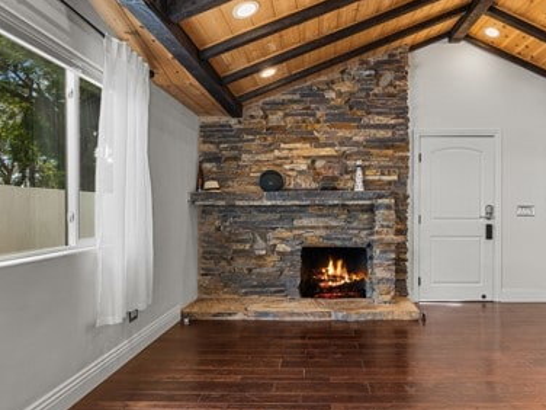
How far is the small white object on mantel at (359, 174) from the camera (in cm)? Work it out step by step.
Edges: (359, 160), (359, 191)
True size ≈ 34.0 cm
Size in pixels = 191 - 160 = 31 px
Focal length ≈ 510 px
Distance = focal length * true size / size in pixels = 510 * 34.0 / 31 = 559.4 cm
